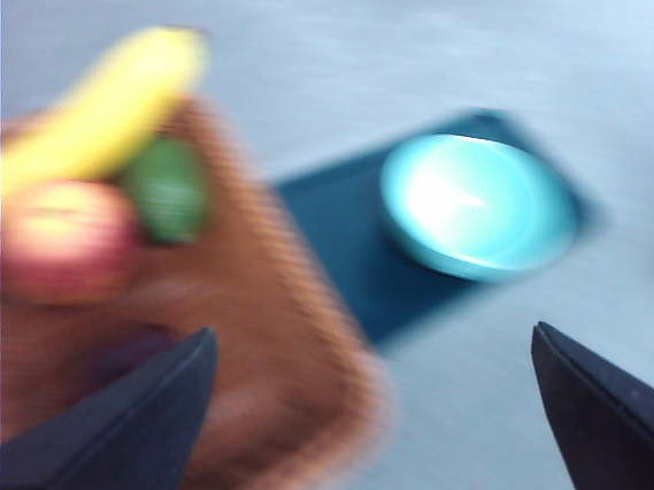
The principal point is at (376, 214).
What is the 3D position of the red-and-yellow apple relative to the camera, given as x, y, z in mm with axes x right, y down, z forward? -165, 9, 284
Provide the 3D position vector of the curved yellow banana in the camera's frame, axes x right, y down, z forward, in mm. -176, -50, 323
